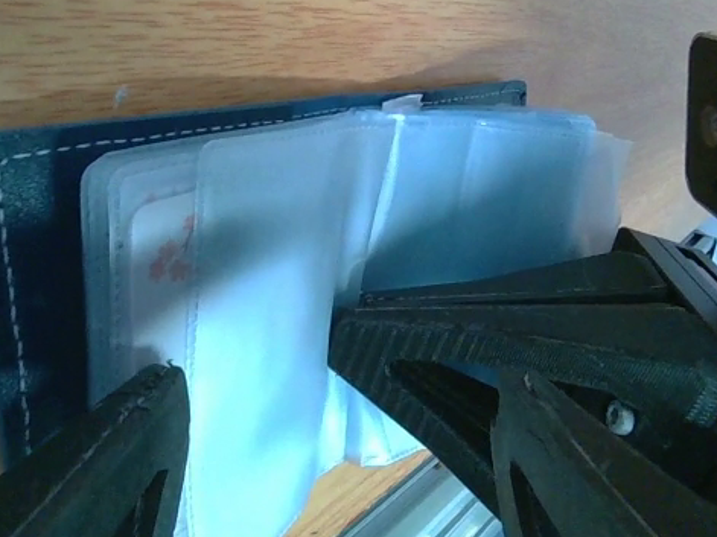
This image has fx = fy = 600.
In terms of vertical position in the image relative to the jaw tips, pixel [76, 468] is further down.
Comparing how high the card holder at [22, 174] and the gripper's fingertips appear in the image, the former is higher.
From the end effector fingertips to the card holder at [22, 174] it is 5.8 centimetres.
